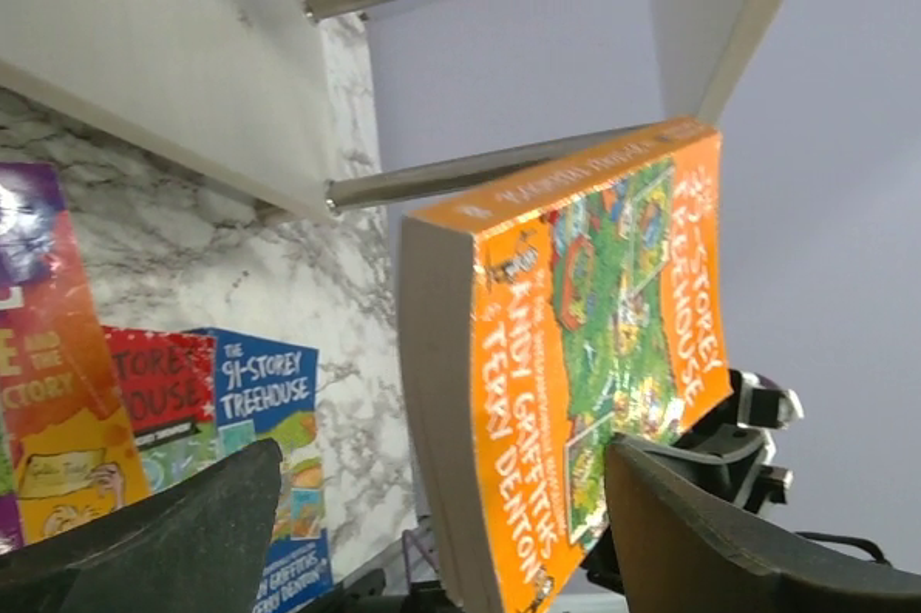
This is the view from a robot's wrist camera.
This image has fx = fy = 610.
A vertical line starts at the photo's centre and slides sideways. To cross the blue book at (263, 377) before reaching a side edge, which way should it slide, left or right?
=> left
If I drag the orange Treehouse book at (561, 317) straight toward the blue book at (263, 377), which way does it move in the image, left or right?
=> left
